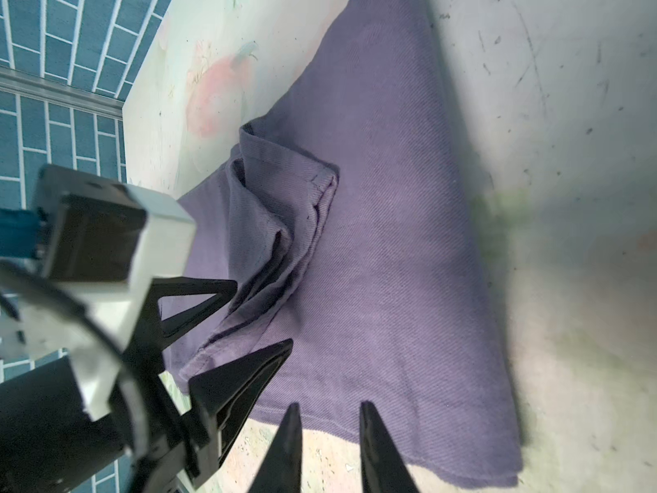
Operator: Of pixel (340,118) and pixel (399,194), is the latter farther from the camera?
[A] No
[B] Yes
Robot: A
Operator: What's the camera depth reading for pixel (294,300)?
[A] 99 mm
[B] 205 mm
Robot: B
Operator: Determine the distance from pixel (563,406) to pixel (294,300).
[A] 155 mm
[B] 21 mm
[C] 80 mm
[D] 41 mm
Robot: A
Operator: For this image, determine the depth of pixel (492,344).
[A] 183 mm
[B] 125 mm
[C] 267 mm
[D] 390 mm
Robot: B
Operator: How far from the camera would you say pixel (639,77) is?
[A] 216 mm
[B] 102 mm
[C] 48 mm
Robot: B
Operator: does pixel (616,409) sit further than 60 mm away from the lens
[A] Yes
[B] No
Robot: A
